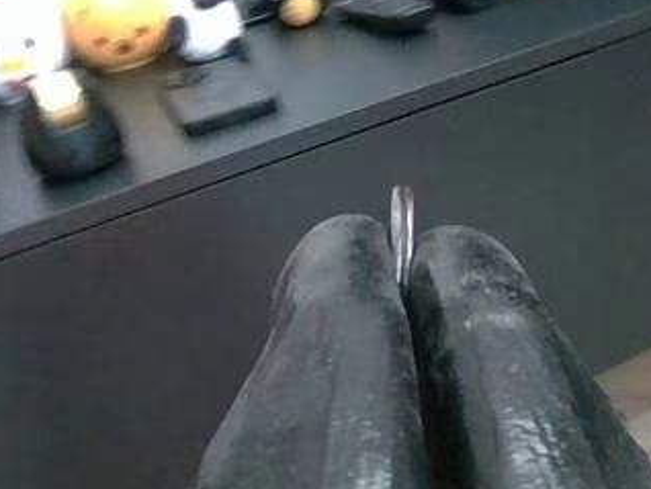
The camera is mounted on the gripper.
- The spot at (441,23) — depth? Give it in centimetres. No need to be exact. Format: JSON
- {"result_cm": 74}
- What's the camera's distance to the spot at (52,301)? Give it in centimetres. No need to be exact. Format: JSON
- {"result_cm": 56}
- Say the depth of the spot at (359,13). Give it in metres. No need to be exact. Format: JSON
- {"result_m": 0.79}
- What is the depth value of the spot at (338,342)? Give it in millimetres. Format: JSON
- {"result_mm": 65}
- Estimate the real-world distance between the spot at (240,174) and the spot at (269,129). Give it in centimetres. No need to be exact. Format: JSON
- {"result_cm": 4}
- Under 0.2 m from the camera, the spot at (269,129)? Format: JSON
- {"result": false}
